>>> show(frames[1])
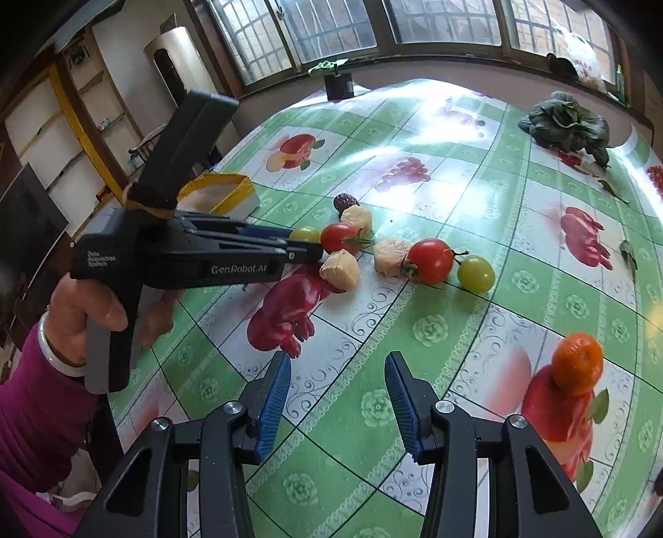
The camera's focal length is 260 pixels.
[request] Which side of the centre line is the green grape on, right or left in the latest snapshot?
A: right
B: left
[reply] A
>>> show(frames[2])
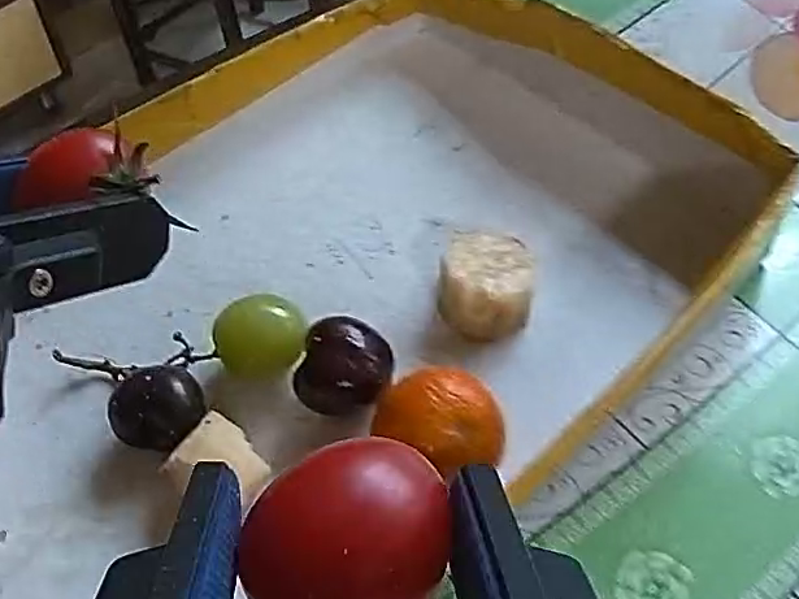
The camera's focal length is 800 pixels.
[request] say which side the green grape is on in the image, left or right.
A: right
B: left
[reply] B
